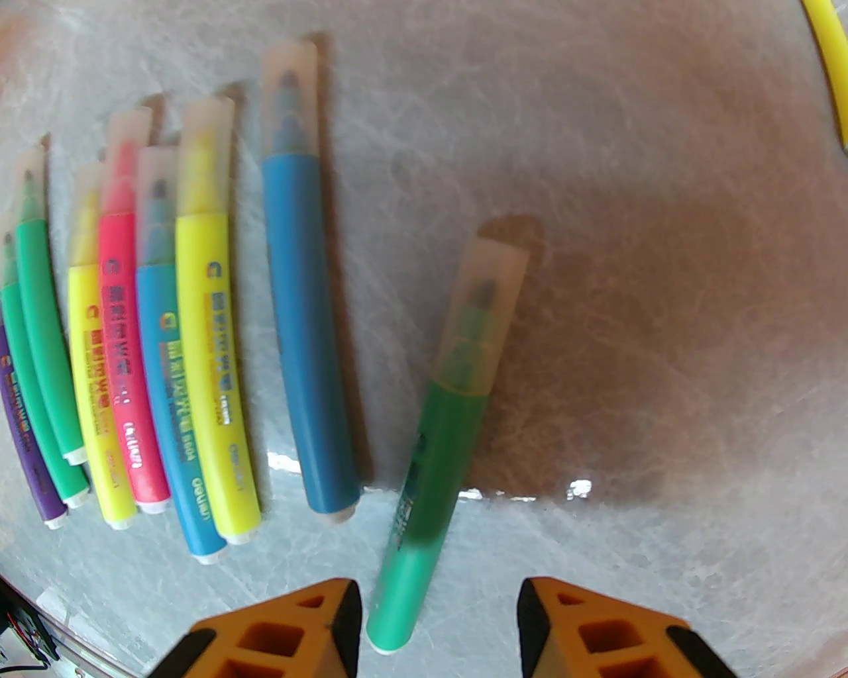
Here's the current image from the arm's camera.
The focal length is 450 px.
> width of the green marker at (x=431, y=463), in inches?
I'd put it at 0.6 in.
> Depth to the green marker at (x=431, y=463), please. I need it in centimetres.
Approximately 11.1 cm.
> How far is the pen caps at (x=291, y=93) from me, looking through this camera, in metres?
It's 0.103 m away.
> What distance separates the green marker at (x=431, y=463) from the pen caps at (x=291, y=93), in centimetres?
Somewhere around 10.9 cm.
